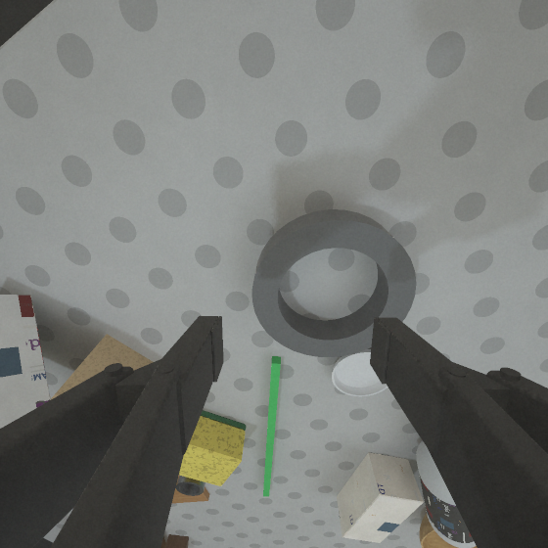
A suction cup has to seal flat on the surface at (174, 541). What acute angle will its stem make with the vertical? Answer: 90°
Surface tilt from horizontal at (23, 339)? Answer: 90°
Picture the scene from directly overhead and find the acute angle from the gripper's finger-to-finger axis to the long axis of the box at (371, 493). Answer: 77°
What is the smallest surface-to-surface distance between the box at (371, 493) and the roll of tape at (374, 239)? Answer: 18 cm
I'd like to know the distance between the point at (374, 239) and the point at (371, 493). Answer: 29 cm
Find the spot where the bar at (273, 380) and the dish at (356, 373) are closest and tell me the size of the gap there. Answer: 5 cm
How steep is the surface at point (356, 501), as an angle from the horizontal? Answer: 90°
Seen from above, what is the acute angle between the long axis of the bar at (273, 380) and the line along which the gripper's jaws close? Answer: 87°
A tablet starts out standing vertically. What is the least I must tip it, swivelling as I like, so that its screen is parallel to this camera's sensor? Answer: 61°
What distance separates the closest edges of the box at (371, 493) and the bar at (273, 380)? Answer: 9 cm
